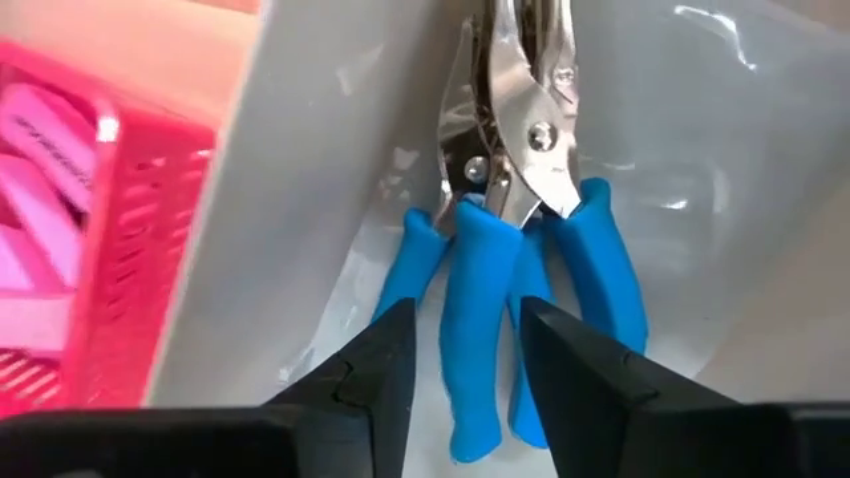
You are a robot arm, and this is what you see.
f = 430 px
Should you shift left or right to be lined up with the pink tray at pixel (134,267)?

Left.

Should you shift left or right to be lined up with the erasers at pixel (40,133)?

Left.

What's the approach distance from the fingertips to the erasers at pixel (40,133)? A rough figure will do.

About 5cm.

In image space from the wrist cam, does the gripper go up or down toward the erasers at pixel (40,133)?

Up.

